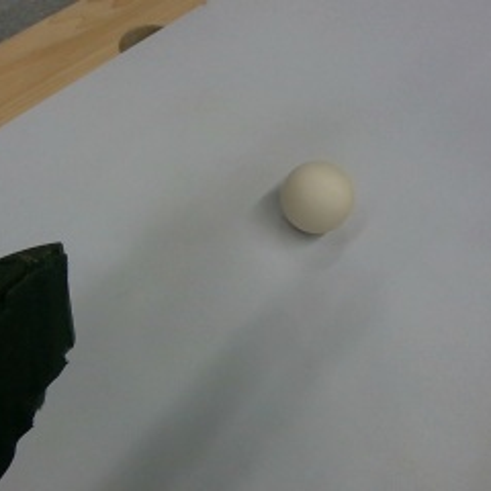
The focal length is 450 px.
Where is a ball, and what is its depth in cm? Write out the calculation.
Location: (316, 197)
Endpoints: (279, 198), (354, 198)
Size in pixels = 354 - 279 = 75 px
Actual size: about 4.1 cm
Depth = focal length * actual size / size in pixels = 450 * 4.1 / 75 = 24.6 cm
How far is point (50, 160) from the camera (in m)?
0.275
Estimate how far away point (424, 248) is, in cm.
26.0
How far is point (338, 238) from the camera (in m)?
0.261
